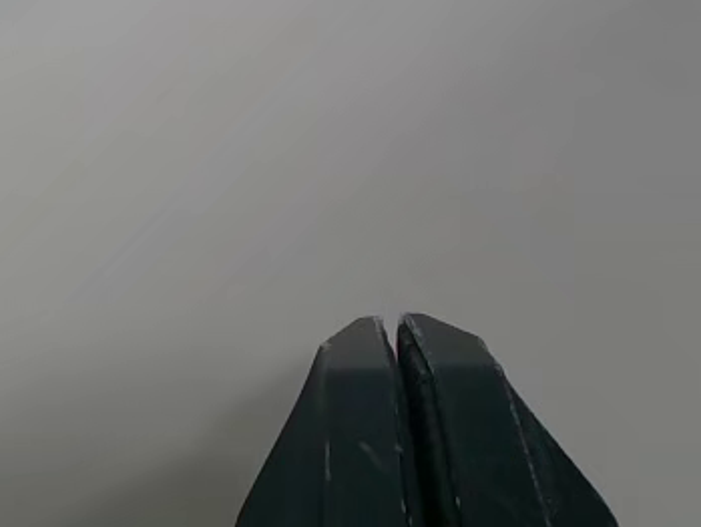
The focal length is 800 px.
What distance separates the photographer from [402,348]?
8.4 centimetres

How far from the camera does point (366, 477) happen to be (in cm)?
6.4

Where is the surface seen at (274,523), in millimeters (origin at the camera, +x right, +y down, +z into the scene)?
(-6, 21, 62)

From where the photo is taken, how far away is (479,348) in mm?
81

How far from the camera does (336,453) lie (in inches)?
2.61

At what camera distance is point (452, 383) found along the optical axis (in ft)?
0.244

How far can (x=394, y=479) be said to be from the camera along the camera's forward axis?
0.064 meters

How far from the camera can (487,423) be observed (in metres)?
0.070

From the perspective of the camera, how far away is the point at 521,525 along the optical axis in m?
0.062

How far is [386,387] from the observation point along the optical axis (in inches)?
2.91
